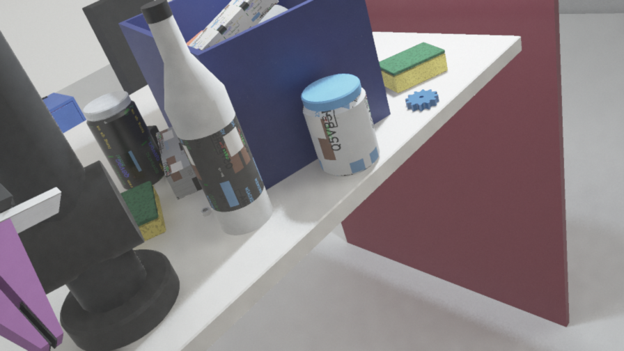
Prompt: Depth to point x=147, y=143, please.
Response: 86.7 cm

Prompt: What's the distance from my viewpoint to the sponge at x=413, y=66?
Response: 90.7 cm

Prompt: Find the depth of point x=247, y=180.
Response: 67.8 cm

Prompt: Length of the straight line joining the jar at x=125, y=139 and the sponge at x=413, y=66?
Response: 48.4 cm

